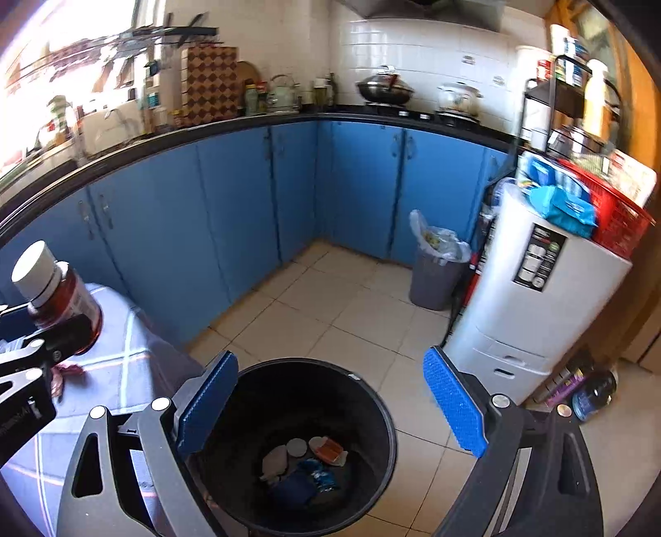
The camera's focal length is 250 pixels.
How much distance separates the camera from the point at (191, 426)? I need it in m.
0.063 meters
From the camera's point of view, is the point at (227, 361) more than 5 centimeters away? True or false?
true
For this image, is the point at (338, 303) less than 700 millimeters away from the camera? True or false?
false
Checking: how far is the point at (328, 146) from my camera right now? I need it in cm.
117.0 centimeters
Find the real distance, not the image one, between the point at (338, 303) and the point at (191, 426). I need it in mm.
1095 millimeters
